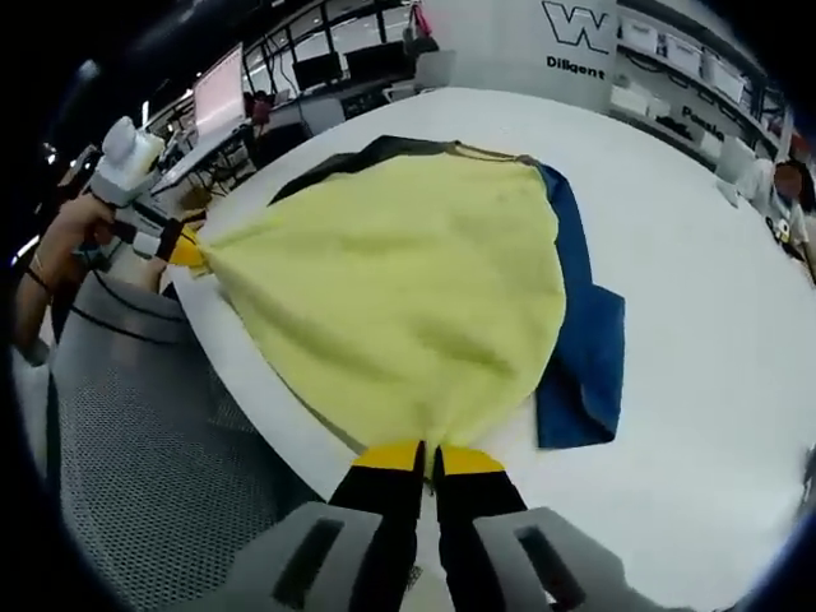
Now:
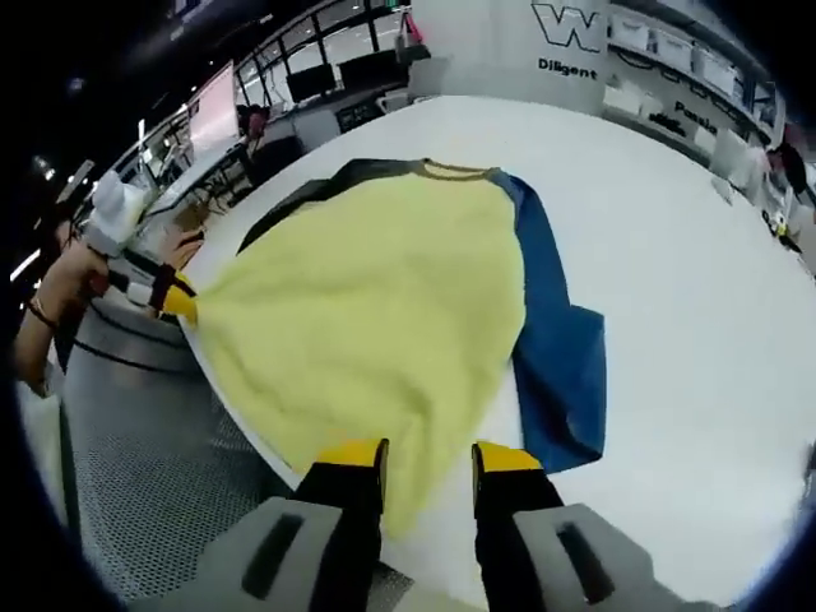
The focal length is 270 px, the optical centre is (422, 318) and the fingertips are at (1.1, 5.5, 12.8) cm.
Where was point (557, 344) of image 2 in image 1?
[578, 320]
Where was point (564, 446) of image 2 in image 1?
[578, 424]
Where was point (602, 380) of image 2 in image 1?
[619, 360]
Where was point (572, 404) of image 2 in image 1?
[588, 381]
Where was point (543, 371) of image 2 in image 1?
[563, 345]
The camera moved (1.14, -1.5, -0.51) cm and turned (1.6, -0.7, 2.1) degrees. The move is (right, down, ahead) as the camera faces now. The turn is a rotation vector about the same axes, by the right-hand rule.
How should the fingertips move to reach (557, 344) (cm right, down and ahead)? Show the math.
In image 1: (578, 320)
Lens distortion: too large to triangulate
Estimated depth: about 18.0 cm
Right of the camera: about 10.0 cm
Down from the camera: about 1.9 cm
From the fingertips = (right, down, depth) - fingertips = (10.0, 1.9, 18.0) - (1.1, 5.5, 12.8) = (8.9, -3.6, 5.2) cm
Would closing now pinch that exact spot? no
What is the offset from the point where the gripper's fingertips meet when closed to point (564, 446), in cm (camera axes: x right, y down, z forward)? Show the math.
In image 1: (578, 424)
Lens distortion: too large to triangulate
Estimated depth: about 14.3 cm
Right of the camera: about 9.2 cm
Down from the camera: about 8.3 cm
From the fingertips = (right, down, depth) - fingertips = (9.2, 8.3, 14.3) - (1.1, 5.5, 12.8) = (8.1, 2.8, 1.5) cm
Would closing now pinch that exact spot? no
